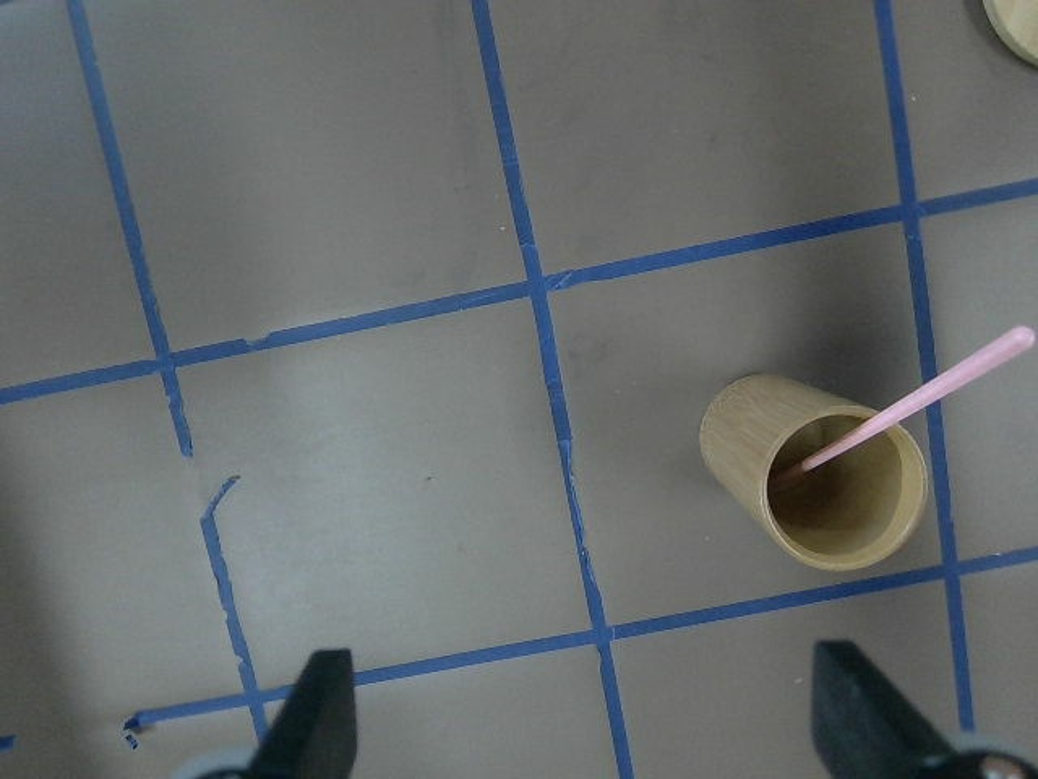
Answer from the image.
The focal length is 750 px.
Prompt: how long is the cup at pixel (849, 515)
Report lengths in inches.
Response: 5.4 inches

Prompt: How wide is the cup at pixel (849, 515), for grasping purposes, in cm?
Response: 8.0 centimetres

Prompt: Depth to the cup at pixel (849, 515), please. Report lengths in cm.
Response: 41.0 centimetres

